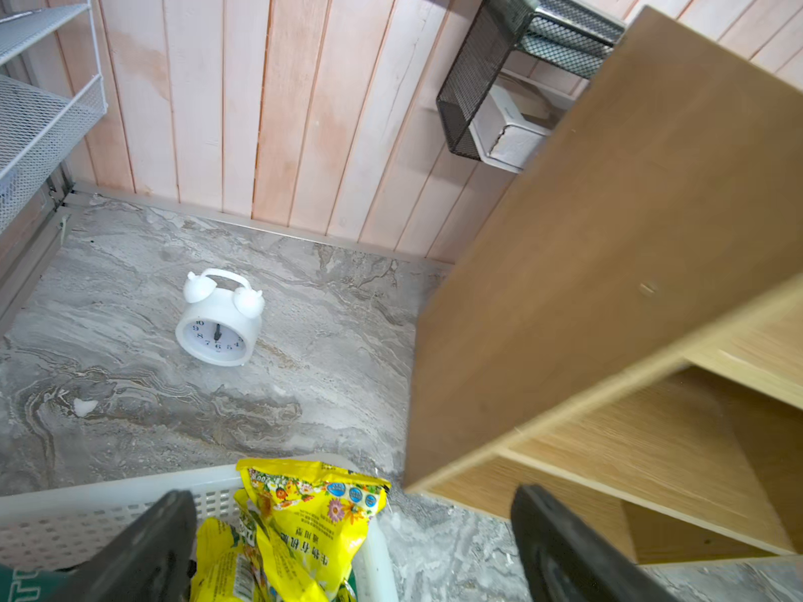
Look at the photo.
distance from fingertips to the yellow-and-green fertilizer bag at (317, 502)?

About 19.0 cm.

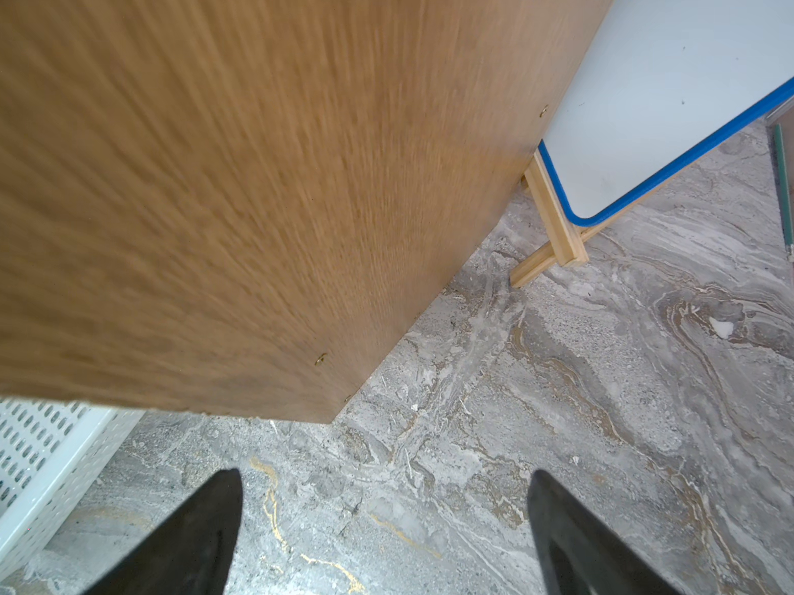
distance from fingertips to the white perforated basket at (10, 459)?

About 42.0 cm.

